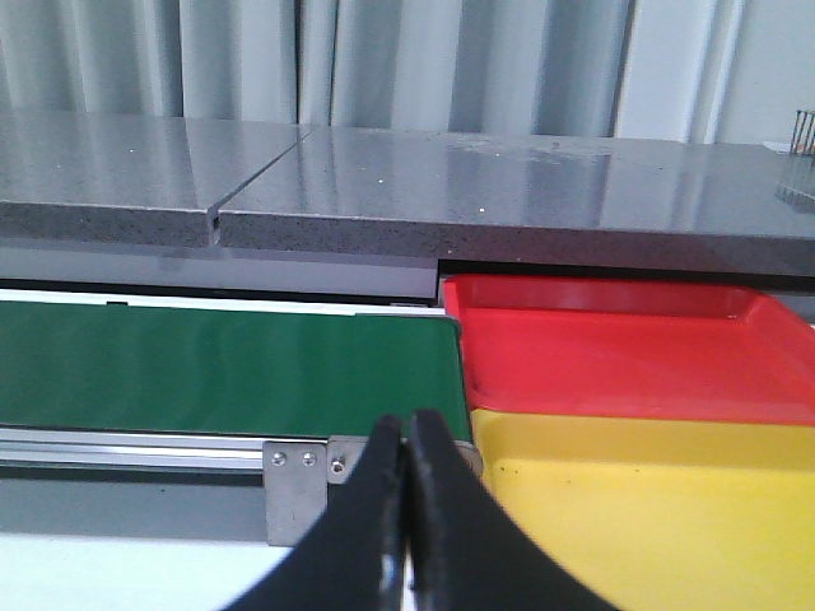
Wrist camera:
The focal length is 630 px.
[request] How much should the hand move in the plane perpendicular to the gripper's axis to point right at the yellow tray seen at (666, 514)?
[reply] For a straight-on approach to the yellow tray seen at (666, 514), shift the end effector 15.3 cm right and 18.8 cm down.
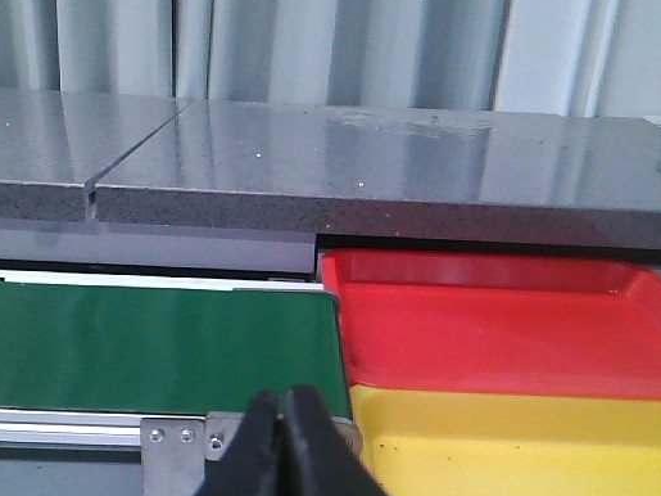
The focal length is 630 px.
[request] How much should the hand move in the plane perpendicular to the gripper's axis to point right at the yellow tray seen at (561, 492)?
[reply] For a straight-on approach to the yellow tray seen at (561, 492), shift the end effector 16.2 cm right and 18.8 cm down.
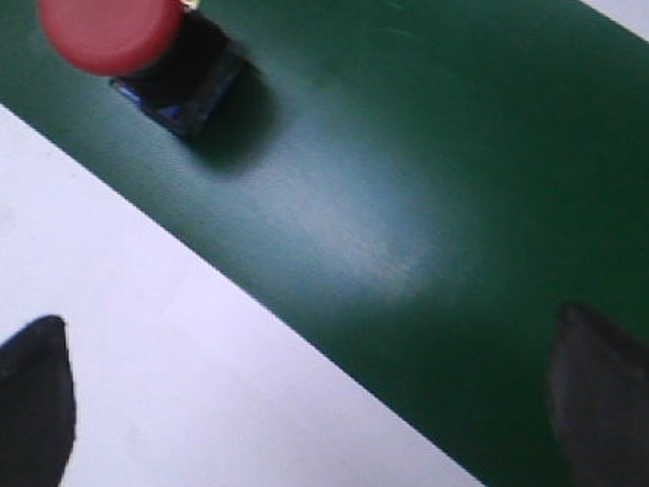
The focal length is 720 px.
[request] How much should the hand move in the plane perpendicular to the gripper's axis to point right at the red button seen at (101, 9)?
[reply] For a straight-on approach to the red button seen at (101, 9), shift the end effector 4.4 cm left and 5.0 cm up.
